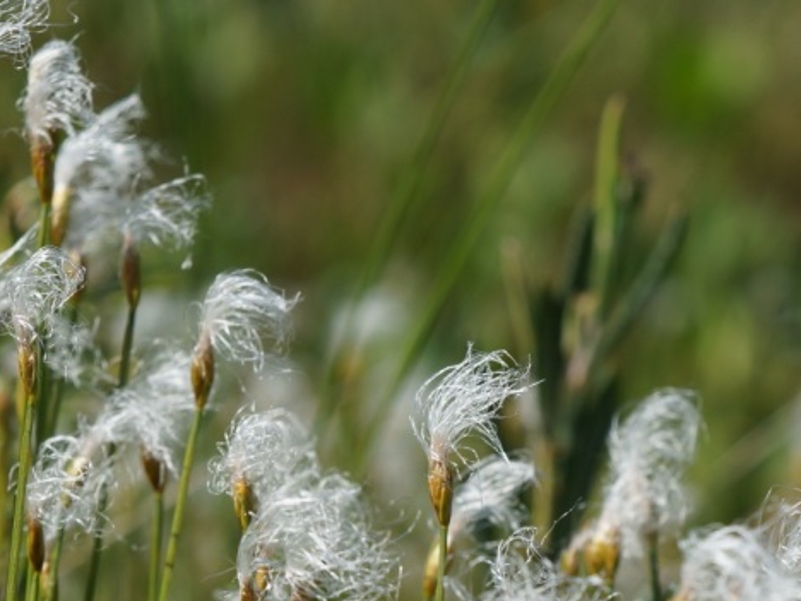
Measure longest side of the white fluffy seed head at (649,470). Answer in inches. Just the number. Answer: 0.7
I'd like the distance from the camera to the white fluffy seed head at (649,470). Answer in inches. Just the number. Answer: 12.1
